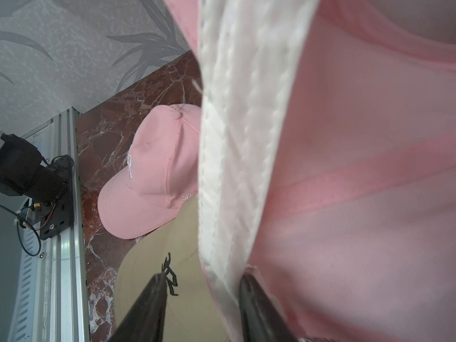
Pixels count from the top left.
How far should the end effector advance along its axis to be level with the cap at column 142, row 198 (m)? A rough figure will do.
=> 0.20
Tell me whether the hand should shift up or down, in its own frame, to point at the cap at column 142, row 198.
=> down
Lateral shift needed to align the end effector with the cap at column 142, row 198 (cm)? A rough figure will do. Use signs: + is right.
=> -10
